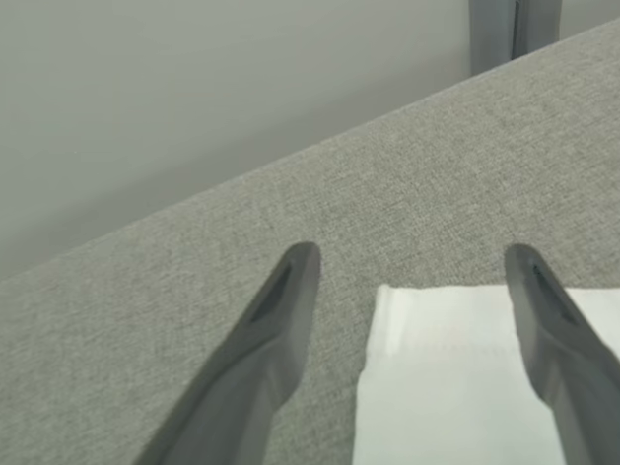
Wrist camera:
Need depth of pixel <69, 58> from the camera. (Unit: m) Number only.
0.396
In this image, which is closer: pixel <258, 105> or pixel <486, 196>?
pixel <486, 196>
What's the camera's distance to pixel <529, 173> in m? Number only.
0.144
Quick one: depth of pixel <548, 188> in m? Number only.
0.137
Distance of pixel <539, 360> from the lens in m? Number only.
0.075
Pixel <23, 126> is how far from the camera in m? Number only.
0.429
Give me the direct distance from pixel <539, 360> to pixel <69, 58>. (Unit: m) Number only.
0.412
